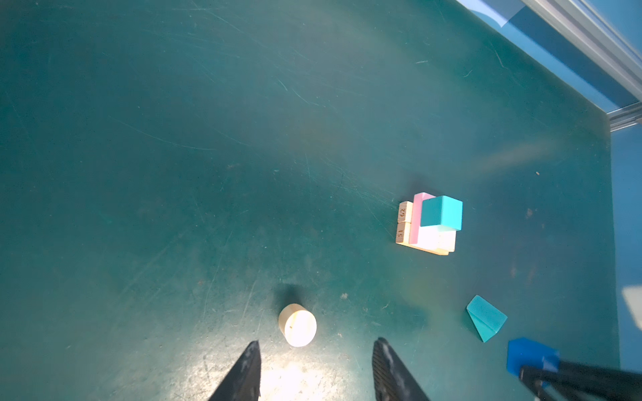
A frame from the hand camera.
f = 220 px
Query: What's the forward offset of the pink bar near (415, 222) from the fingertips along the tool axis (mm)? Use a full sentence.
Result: Looking down the gripper's axis, the fingertips are behind the pink bar near (415, 222) by 174 mm.
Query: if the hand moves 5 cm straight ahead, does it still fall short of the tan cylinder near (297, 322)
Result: Yes
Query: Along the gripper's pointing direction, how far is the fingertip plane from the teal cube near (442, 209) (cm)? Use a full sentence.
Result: The remaining forward travel before the fingers are even with the teal cube near (442, 209) is 15 cm.
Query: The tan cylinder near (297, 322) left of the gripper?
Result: Yes
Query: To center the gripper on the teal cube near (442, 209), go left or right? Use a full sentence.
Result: From the hand's current position, the teal cube near (442, 209) is to the right.
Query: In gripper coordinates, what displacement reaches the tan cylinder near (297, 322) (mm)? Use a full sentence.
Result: The fingertips will meet the tan cylinder near (297, 322) after a gripper-frame move of 16 mm left, 81 mm down and 80 mm forward.
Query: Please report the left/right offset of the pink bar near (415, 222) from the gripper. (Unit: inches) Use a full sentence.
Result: With respect to the gripper tips, the lateral displacement of the pink bar near (415, 222) is 5 in right.
